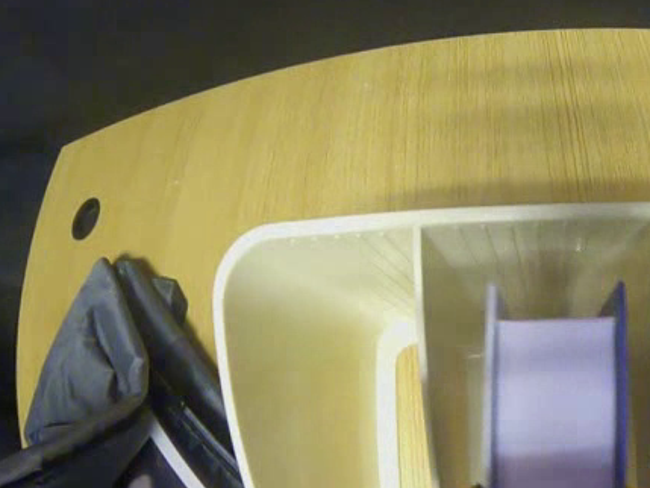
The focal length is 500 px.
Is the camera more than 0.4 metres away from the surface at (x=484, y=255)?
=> no
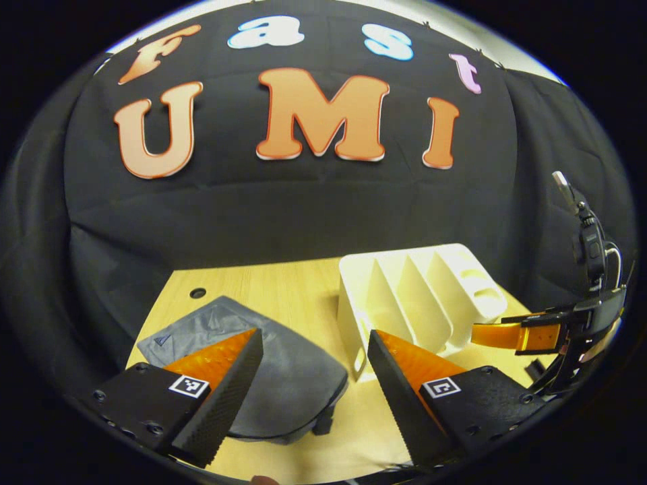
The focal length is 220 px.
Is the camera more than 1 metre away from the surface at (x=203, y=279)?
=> no
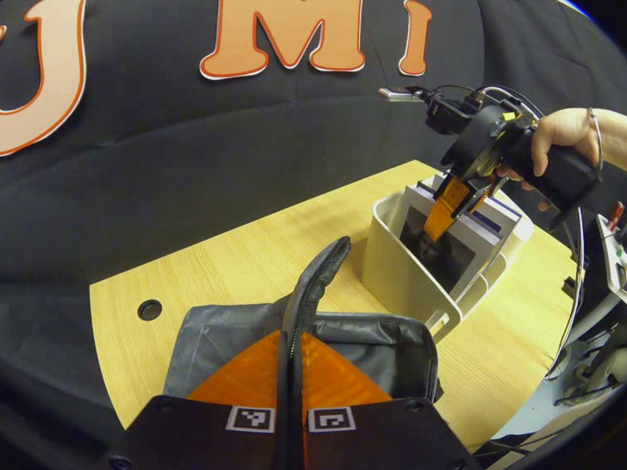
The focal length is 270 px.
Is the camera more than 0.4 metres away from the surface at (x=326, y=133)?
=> yes
